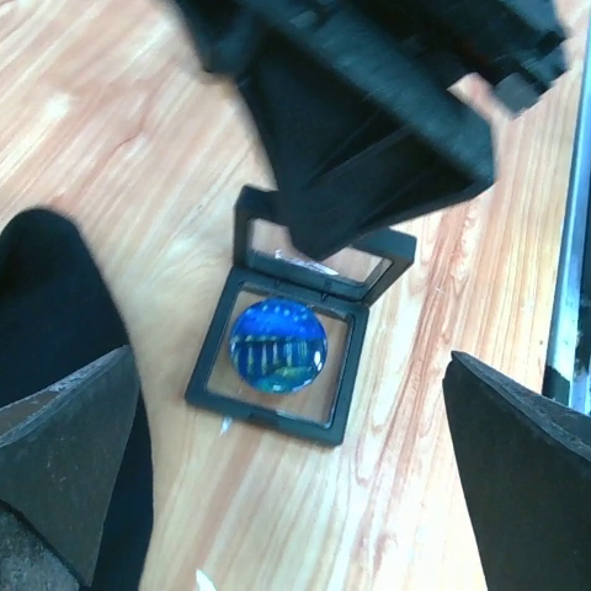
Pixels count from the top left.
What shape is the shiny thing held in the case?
Round, with a domed surface
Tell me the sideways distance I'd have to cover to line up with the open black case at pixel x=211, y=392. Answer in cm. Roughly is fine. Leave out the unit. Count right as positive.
-4
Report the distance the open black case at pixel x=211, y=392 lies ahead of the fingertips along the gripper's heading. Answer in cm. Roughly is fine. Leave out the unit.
3
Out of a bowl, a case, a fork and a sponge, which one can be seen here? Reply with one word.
Case
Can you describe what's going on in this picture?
A small dark case stands open on a light wood-grain surface, with a glossy blue piece resting in its clear middle. Dark gripper parts reach in from the edges of the view, and one blurry black part hangs over the top of the case.
